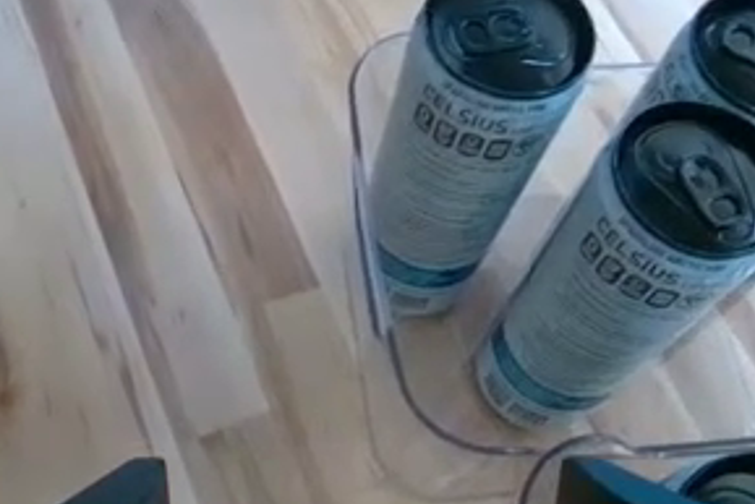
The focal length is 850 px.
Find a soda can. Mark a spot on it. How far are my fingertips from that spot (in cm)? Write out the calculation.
Where the fingertips would meet: at (379, 490), depth ~ 10.9 cm
Soda can: at (664, 236), depth ~ 23.5 cm
Forward = object depth - fingertip depth = 23.5 - 10.9 = 12.6 cm
Right of the fingertips ~ 9.2 cm
Down from the fingertips ~ -4.9 cm
Total distance = sqrt(forward**2 + right**2 + down**2) = sqrt(12.6**2 + 9.2**2 + (-4.9)**2) = 16.4 cm
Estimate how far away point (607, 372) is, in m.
0.303
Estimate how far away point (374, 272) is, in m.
0.405
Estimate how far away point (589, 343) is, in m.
0.289
